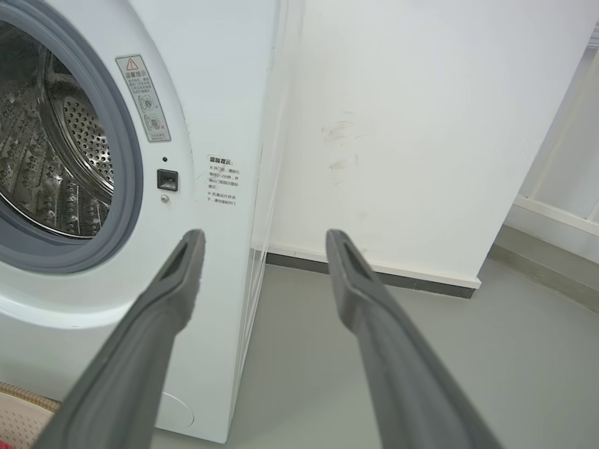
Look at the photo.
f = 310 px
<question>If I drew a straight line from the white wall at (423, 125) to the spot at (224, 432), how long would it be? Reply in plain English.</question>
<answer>Just about 831mm.</answer>
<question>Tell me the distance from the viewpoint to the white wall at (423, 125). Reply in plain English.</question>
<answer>It's roughly 847mm from the lens.</answer>
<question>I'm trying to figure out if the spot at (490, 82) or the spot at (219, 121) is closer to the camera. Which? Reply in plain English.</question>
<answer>The spot at (219, 121) sits closer.</answer>
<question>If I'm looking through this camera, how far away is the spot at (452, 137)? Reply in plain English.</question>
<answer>858mm or so.</answer>
